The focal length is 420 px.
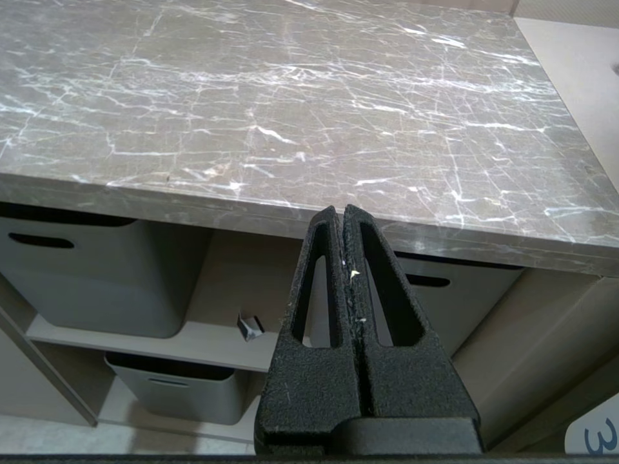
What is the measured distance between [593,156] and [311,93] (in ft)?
0.96

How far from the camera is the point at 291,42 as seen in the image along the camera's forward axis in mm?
544

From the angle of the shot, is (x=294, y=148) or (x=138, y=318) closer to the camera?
(x=294, y=148)

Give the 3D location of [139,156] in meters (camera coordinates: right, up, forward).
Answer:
(-0.149, 0.066, 0.363)

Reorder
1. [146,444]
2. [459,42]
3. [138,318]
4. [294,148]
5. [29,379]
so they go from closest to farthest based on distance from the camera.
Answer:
[294,148] → [459,42] → [138,318] → [29,379] → [146,444]

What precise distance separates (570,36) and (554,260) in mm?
462

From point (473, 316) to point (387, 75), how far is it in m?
0.33

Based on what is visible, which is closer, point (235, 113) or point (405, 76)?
point (235, 113)

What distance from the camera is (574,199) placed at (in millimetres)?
366

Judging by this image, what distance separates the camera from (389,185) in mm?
359

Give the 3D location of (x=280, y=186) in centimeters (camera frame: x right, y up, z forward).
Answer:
(-2.5, 3.8, 34.9)

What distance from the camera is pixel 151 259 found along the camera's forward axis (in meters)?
0.54

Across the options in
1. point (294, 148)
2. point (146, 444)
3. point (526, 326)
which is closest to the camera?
point (294, 148)

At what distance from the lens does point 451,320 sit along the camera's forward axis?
1.868ft

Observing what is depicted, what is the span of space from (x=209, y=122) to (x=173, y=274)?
29.5cm

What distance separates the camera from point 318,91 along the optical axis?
18.06 inches

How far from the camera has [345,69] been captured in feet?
1.64

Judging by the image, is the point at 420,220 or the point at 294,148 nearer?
the point at 420,220

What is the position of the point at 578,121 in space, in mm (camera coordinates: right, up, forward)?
(293, 121, 457)

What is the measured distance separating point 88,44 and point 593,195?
0.57m

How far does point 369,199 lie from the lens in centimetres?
34.5

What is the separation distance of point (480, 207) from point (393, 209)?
76mm

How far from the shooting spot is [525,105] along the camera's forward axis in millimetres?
471
